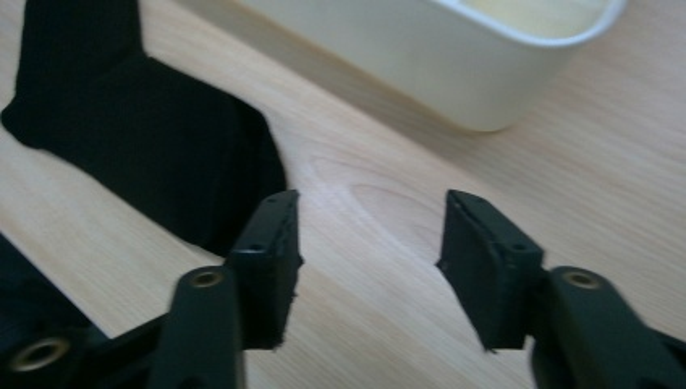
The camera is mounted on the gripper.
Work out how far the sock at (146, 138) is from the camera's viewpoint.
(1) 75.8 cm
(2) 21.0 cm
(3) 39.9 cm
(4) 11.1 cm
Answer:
(2) 21.0 cm
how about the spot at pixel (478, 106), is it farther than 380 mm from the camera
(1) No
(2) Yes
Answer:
(1) No
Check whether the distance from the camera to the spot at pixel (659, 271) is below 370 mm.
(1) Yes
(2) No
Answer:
(1) Yes
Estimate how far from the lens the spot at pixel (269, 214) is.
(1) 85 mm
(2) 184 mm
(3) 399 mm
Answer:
(1) 85 mm
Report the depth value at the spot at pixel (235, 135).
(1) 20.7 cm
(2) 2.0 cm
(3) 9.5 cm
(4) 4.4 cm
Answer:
(1) 20.7 cm
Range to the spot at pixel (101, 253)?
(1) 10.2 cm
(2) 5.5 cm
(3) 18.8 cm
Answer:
(3) 18.8 cm
